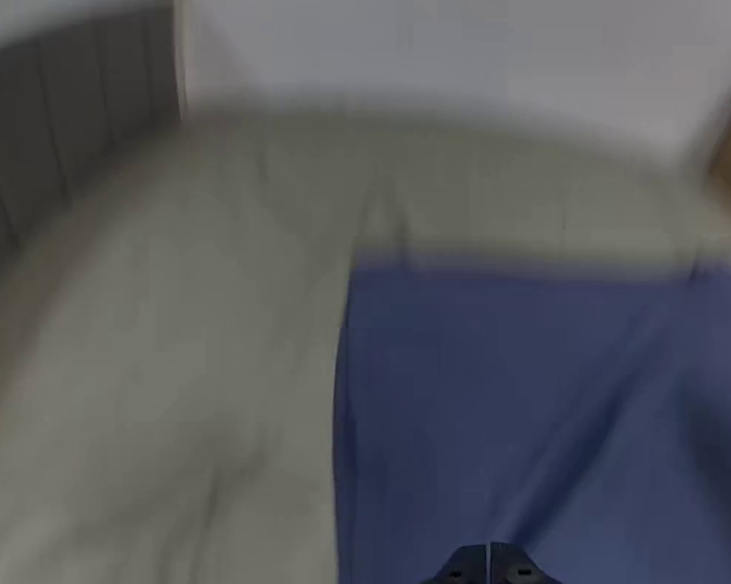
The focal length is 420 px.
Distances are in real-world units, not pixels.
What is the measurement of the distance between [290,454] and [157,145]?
61.5 centimetres

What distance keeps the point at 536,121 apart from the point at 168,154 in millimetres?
705

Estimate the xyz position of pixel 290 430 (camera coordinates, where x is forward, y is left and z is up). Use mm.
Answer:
(290, 57, -96)

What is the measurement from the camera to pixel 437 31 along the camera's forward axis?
90.9cm

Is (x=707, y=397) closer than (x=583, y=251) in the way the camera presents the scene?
Yes

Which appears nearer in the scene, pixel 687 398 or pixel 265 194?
pixel 687 398

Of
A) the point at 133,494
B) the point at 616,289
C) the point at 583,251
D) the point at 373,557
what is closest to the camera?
the point at 373,557

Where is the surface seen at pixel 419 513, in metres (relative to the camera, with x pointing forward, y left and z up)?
(0.241, -0.029, -0.141)

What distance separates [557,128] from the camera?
0.795 m

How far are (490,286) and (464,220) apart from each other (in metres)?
0.121

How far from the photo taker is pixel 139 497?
25.3 centimetres

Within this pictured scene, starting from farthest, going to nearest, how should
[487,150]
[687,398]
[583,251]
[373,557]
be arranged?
[487,150] → [583,251] → [687,398] → [373,557]

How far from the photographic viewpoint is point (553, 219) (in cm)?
50.6

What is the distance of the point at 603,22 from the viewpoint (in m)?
0.801

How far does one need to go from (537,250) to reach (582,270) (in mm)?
58

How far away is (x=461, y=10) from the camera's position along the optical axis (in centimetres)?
86.4

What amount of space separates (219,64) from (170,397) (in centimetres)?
101.6

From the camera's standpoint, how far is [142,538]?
23.2 cm

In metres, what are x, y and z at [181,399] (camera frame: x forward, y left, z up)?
(0.310, 0.149, -0.076)

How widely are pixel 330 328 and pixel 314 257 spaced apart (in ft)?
0.321

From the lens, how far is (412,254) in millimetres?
434

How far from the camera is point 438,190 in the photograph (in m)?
0.538

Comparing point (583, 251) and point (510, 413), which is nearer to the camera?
point (510, 413)
